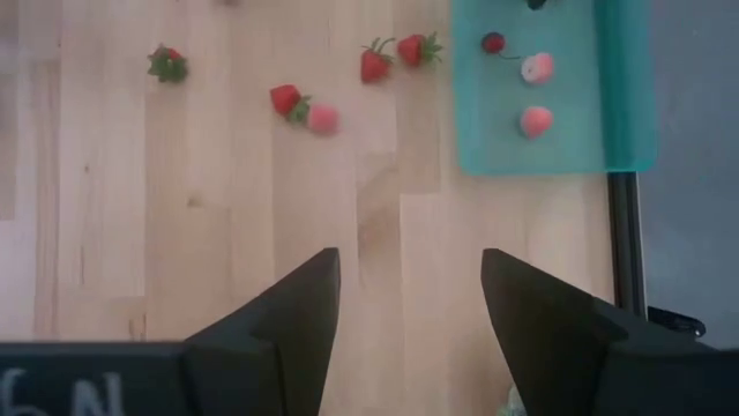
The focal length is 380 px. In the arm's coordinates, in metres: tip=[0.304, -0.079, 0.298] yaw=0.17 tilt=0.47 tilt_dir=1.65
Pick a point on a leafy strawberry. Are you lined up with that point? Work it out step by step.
Leafy strawberry: pixel (375, 61)
Going straight down, the gripper lands at: (365, 255)
Offset right in the picture ≈ 0.009 m
Offset up in the picture ≈ 0.205 m
Picture right, in the arm's axes = (cos(yaw), sin(yaw)) = (cos(0.17), sin(0.17)) = (0.986, 0.169)
Picture up, in the arm's axes = (-sin(yaw), cos(yaw)) = (-0.169, 0.986)
Move = offset right · picture right + offset up · picture up = 0.009 · (0.986, 0.169) + 0.205 · (-0.169, 0.986) = (-0.026, 0.204) m
Goal = tip + move = (0.304, -0.079) + (-0.026, 0.204) = (0.278, 0.125) m
Length of the move = √((-0.026)² + 0.204²) = 0.206 m
Lined up (within 0.02 m)? 0.206 ≥ 0.02, so no
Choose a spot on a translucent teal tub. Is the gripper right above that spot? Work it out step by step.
Translucent teal tub: pixel (596, 94)
Going straight down, the gripper lands at: (365, 255)
Offset right in the picture ≈ 0.267 m
Offset up in the picture ≈ 0.185 m
Picture right, in the arm's axes = (cos(yaw), sin(yaw)) = (cos(0.17), sin(0.17)) = (0.986, 0.169)
Picture up, in the arm's axes = (-sin(yaw), cos(yaw)) = (-0.169, 0.986)
Move = offset right · picture right + offset up · picture up = 0.267 · (0.986, 0.169) + 0.185 · (-0.169, 0.986) = (0.232, 0.228) m
Goal = tip + move = (0.304, -0.079) + (0.232, 0.228) = (0.536, 0.149) m
Length of the move = √(0.232² + 0.228²) = 0.325 m
Lined up (within 0.02 m)? 0.325 ≥ 0.02, so no
